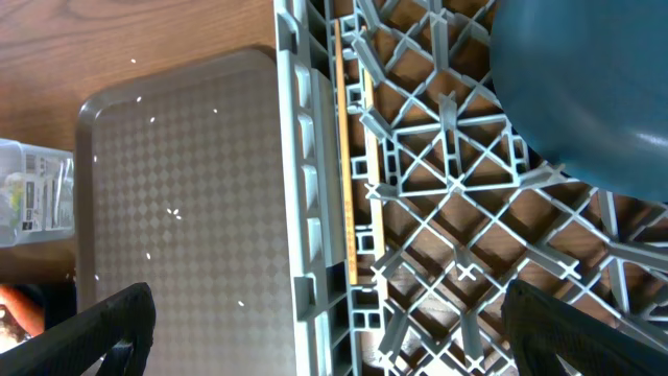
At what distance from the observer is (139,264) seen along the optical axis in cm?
39.8

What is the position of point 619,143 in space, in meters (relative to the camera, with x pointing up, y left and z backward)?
(0.023, -0.154, -0.179)

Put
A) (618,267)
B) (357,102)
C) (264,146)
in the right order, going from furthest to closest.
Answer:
(264,146), (357,102), (618,267)

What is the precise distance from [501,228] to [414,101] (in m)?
0.13

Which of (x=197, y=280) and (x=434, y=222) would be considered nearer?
(x=434, y=222)

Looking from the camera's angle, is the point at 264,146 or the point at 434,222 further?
the point at 264,146

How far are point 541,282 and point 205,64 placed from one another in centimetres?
39.2

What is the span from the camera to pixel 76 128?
432mm

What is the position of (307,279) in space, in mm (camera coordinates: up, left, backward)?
(-66, 17, -240)

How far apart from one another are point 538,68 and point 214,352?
38.2cm

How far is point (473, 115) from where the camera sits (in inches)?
11.03

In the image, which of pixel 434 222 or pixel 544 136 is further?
pixel 434 222

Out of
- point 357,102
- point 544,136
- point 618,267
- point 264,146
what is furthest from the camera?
point 264,146

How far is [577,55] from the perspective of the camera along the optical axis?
183 millimetres

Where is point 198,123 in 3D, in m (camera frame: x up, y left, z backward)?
(0.071, 0.149, -0.382)

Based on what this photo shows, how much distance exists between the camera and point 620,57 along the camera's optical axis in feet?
0.56

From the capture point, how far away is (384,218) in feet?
1.01

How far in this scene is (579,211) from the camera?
9.51 inches

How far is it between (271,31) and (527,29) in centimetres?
25.2

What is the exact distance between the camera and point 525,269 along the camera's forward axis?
26.6 centimetres

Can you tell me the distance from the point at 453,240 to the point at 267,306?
0.626 feet

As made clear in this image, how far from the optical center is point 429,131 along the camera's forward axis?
0.29 metres

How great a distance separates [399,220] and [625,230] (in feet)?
0.54
